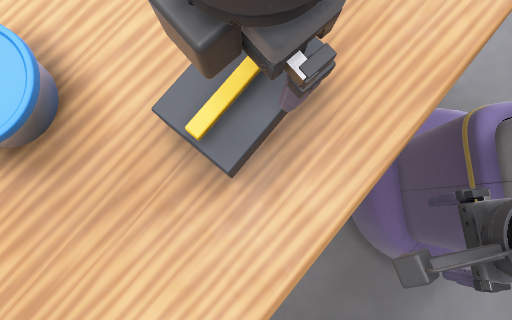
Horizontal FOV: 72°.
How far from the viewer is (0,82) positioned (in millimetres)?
270

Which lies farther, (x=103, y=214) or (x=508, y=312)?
(x=508, y=312)

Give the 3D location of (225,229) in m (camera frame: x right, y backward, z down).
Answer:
(-0.027, -0.310, 0.062)

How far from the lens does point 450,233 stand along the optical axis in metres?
0.657

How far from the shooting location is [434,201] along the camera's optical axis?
390 mm

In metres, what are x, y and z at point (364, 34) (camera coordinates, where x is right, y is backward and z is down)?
(0.104, -0.335, -0.120)

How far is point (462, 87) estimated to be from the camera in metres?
1.101

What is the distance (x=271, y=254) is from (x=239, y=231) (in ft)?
0.113

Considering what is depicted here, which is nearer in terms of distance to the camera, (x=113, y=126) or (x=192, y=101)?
(x=192, y=101)

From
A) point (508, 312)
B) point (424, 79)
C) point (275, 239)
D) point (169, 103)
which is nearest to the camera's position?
point (169, 103)

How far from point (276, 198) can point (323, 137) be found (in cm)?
7.1

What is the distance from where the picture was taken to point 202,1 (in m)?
0.105

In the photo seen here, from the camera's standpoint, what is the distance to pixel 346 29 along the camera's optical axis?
13.20 inches

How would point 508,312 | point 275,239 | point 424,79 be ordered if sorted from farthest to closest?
point 508,312 > point 424,79 > point 275,239

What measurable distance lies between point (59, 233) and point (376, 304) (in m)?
0.947

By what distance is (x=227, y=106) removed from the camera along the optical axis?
26.5 cm

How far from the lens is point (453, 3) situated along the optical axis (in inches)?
13.38

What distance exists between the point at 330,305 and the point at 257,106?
898 millimetres

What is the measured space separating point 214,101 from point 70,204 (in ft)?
0.541

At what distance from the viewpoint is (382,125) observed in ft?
1.062

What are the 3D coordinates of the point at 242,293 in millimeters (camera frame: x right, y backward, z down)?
(-12, -303, 116)

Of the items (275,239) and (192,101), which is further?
(275,239)

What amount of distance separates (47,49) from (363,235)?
35.92 inches
